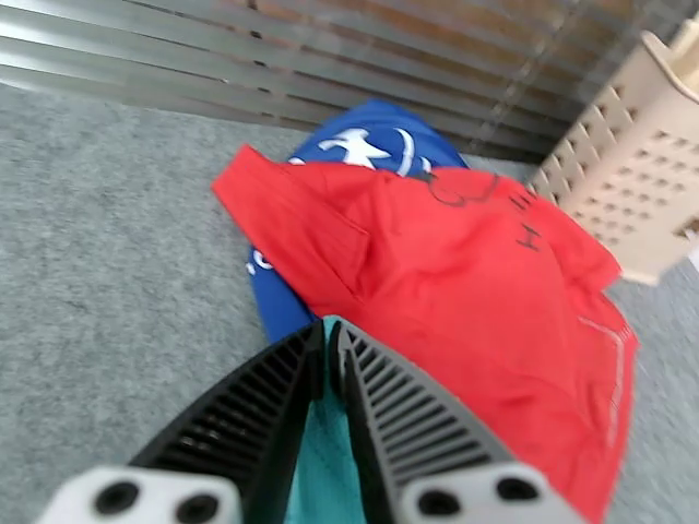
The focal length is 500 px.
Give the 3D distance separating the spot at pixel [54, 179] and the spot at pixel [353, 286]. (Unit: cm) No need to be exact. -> Roughly 18cm
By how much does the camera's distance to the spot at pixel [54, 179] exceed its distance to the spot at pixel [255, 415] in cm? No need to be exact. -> Roughly 18cm
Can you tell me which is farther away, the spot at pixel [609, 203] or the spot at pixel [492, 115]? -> The spot at pixel [492, 115]
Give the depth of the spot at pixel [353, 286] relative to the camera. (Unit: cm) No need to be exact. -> Roughly 27cm
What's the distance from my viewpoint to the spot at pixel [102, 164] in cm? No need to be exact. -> Roughly 29cm
